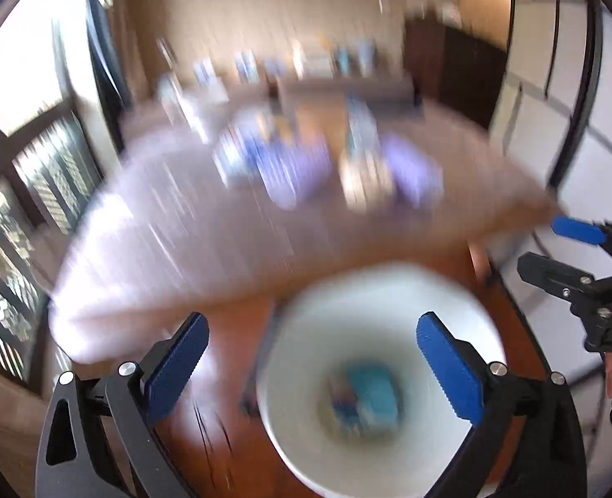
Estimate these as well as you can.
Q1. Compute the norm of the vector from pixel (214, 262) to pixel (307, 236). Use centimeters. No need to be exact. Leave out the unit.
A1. 8

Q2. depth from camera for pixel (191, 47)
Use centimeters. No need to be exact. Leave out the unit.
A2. 110

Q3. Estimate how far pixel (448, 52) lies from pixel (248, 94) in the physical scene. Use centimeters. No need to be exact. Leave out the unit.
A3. 130

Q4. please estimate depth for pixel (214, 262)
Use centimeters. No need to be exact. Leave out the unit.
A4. 20

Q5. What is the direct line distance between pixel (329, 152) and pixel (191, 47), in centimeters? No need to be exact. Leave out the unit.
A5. 163

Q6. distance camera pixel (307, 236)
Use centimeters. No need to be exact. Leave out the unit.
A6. 21

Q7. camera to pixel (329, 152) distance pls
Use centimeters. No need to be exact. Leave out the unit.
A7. 27

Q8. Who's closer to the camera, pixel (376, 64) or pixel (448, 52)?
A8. pixel (448, 52)

